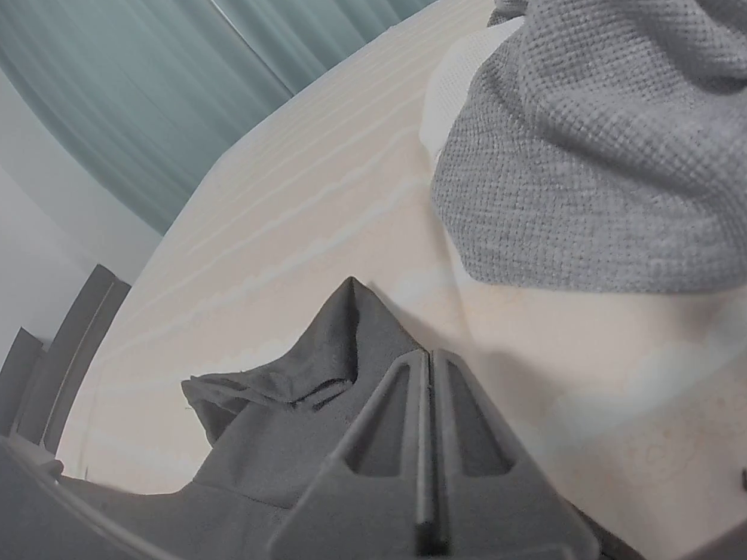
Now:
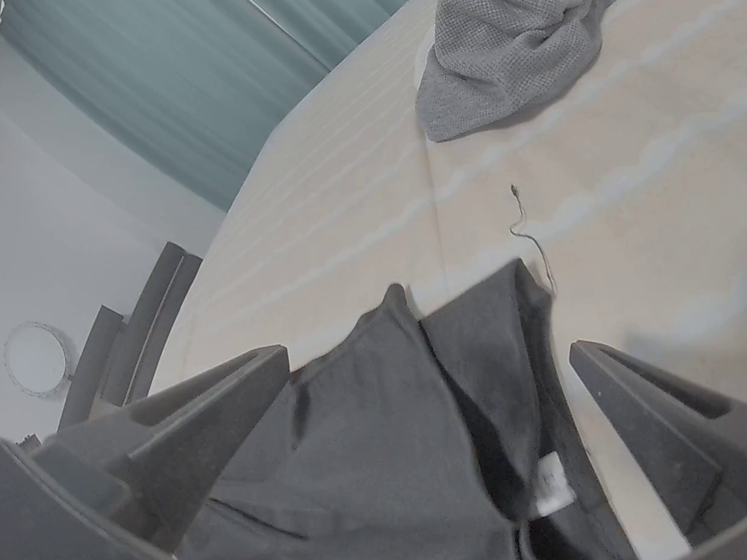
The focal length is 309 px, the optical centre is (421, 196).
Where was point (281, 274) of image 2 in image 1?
[177, 430]
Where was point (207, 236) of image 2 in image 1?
[139, 262]
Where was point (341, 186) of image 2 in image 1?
[275, 299]
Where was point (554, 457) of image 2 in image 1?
out of view
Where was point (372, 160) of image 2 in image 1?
[333, 269]
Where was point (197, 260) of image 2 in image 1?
[126, 287]
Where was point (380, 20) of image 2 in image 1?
[357, 47]
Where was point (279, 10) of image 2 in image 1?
[247, 21]
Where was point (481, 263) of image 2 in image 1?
out of view
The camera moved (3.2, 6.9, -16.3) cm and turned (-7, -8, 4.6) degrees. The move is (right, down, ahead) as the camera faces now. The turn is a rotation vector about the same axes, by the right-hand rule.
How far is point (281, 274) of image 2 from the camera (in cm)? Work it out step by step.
Same point in image 1: (177, 430)
Lens distortion: too large to triangulate
Depth by eye ≈ 36.7 cm
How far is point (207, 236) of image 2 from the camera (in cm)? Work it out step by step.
Same point in image 1: (139, 262)
Lens distortion: too large to triangulate
Depth by eye ≈ 216.2 cm
